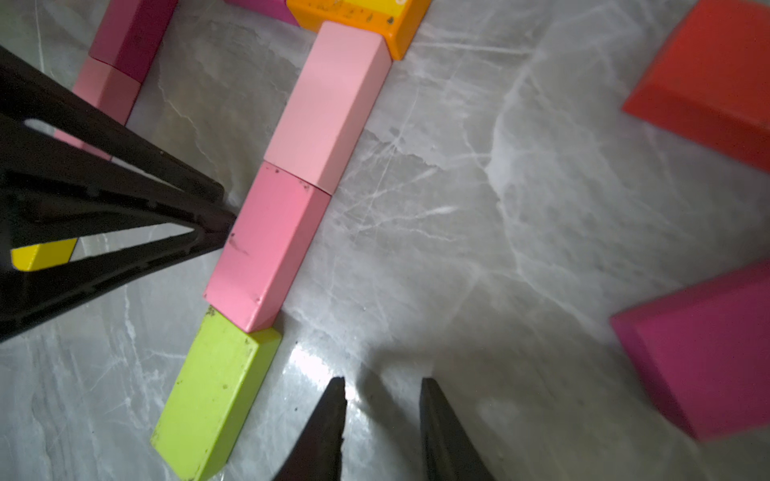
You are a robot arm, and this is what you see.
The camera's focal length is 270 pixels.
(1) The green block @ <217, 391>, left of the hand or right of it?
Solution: left
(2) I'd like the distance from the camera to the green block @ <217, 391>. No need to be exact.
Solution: 0.11 m
